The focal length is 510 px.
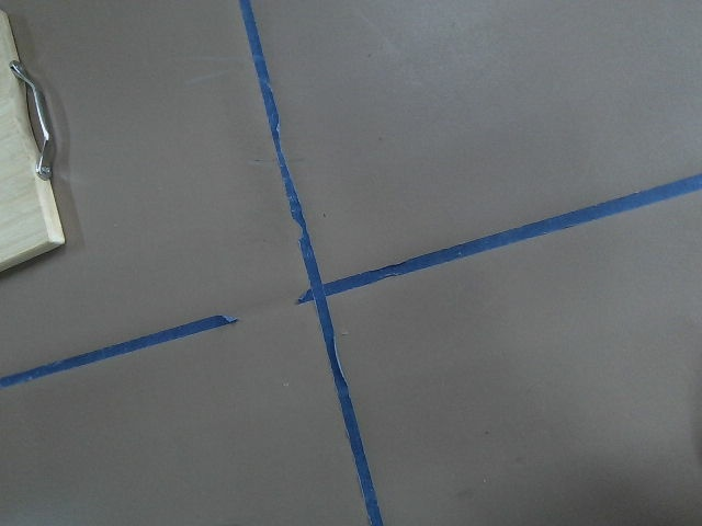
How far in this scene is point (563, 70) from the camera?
361 mm

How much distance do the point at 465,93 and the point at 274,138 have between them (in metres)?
0.155

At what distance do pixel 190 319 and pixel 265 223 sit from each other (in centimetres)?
10.6

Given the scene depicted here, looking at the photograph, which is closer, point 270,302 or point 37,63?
point 270,302

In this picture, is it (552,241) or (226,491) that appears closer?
(552,241)

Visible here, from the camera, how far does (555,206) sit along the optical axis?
1.181ft

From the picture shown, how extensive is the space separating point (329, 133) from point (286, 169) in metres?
0.045

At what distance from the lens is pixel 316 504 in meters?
0.397

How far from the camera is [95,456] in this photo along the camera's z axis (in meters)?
0.450

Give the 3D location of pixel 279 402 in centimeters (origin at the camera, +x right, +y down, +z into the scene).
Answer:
(-5.9, 11.4, 40.8)

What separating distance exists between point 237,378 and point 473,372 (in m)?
0.189

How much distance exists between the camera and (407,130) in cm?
38.8

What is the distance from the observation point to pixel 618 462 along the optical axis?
0.344 meters

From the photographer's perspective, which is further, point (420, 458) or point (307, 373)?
point (307, 373)

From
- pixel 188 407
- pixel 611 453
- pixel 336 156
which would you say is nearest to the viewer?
pixel 611 453

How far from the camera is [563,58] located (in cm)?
36.2

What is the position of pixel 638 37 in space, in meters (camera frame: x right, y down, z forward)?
(0.198, -0.155, 0.349)

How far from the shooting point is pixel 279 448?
0.406 metres

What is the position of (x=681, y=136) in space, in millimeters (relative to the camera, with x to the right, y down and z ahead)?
(222, -84, 341)

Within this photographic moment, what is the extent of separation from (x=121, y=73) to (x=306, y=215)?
0.728 feet

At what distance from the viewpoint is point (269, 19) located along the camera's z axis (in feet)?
1.380

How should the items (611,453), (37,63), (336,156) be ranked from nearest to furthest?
(611,453) → (336,156) → (37,63)

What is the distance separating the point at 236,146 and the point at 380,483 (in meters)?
0.293
